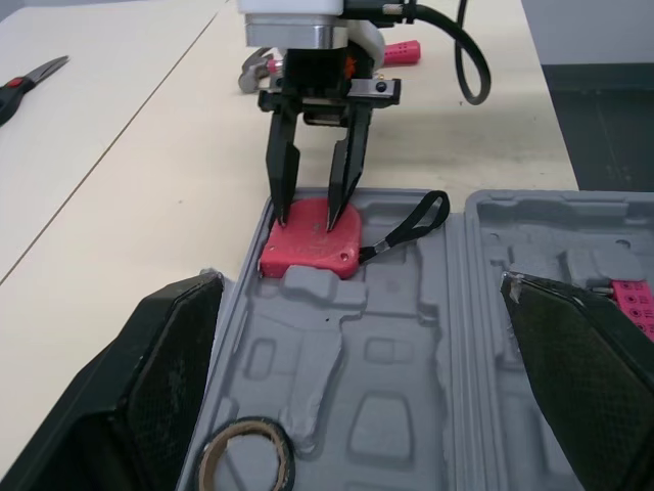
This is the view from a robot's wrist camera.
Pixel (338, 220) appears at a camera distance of 24 cm.
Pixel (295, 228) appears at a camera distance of 25 cm.
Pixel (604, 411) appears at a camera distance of 7 cm.
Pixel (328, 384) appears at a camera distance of 19 cm.
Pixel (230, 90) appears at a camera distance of 42 cm.
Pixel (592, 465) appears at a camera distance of 7 cm.
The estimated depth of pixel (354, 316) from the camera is 22 cm.
